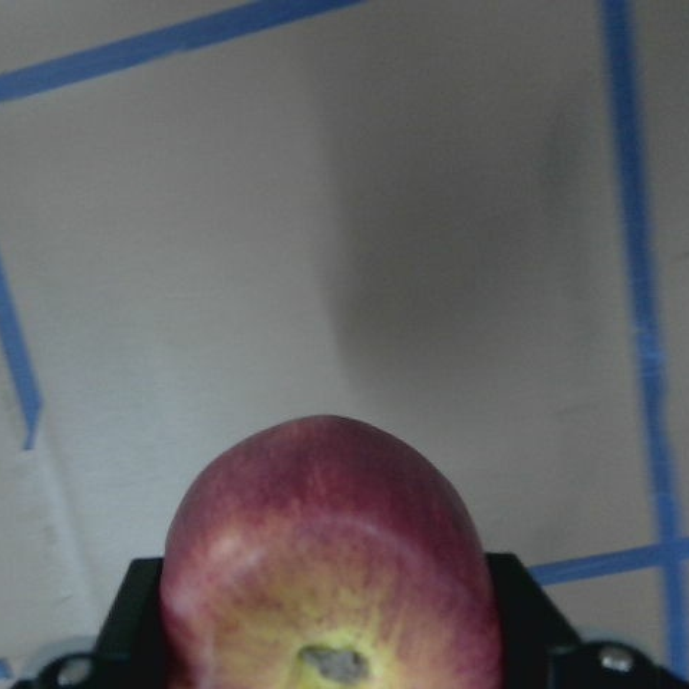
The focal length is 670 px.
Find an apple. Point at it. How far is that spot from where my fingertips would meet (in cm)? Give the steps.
Where the fingertips would meet: pixel (320, 584), depth ~ 16.0 cm
Apple: pixel (323, 559), depth ~ 12.4 cm
Forward = object depth - fingertip depth = 12.4 - 16.0 = -3.6 cm
Right of the fingertips ~ -0.2 cm
Down from the fingertips ~ -1.8 cm
Total distance = sqrt(forward**2 + right**2 + down**2) = sqrt((-3.6)**2 + (-0.2)**2 + (-1.8)**2) = 4.0 cm
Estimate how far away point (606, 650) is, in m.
0.108
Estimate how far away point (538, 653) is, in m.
0.119
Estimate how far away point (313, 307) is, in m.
0.274
